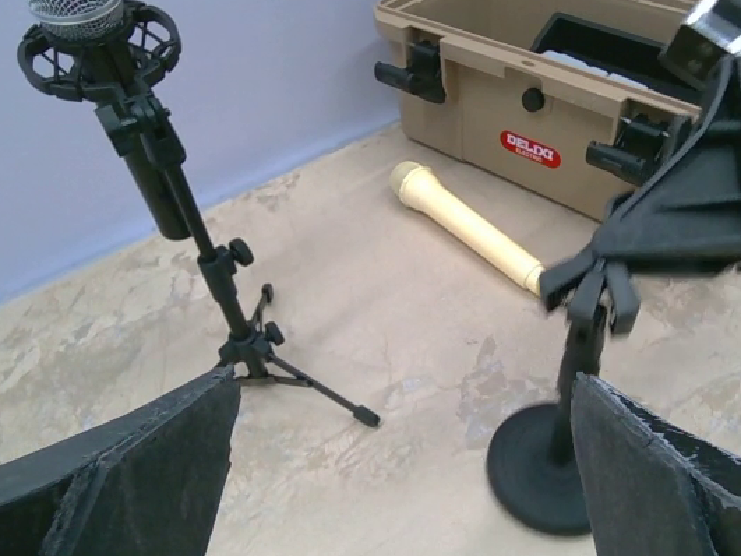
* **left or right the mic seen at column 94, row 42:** left
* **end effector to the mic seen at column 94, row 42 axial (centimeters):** 26.1
